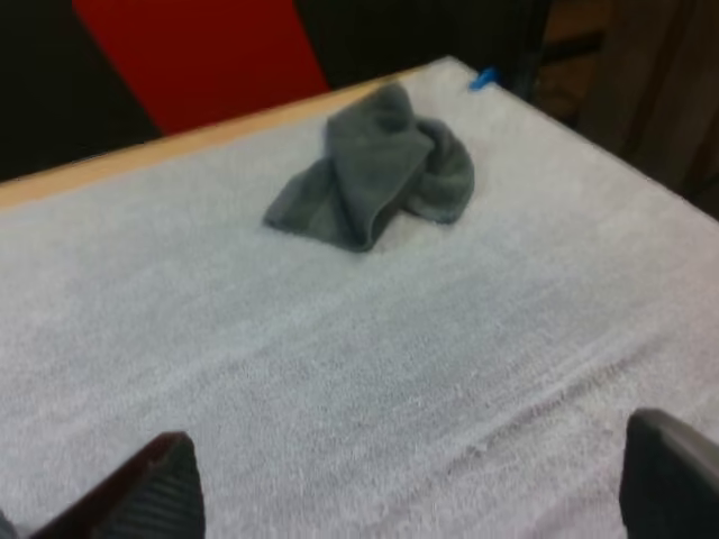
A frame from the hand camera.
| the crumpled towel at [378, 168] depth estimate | 67.1 centimetres. |
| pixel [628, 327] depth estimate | 58.5 centimetres. |
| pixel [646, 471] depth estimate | 8.8 centimetres. |
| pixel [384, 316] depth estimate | 56.8 centimetres. |
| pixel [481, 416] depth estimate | 50.5 centimetres. |
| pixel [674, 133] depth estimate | 149.9 centimetres. |
